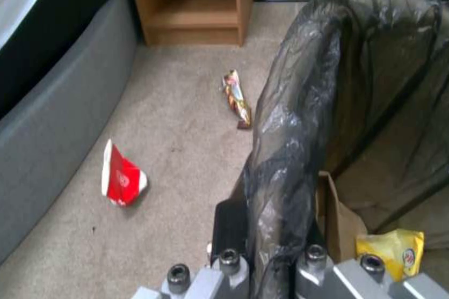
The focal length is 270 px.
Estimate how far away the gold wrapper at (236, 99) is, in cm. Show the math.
Actual size ≈ 18.0 cm
Opposite edges: (228, 74), (247, 128)
Size in the image = √((247 - 228)² + (128 - 74)²) = 57 px
Depth = focal length × actual size / size in the image = 270 × 18.0 / 57 = 85.3 cm
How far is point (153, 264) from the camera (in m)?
0.58
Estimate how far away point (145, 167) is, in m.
0.72
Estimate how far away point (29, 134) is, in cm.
58.4
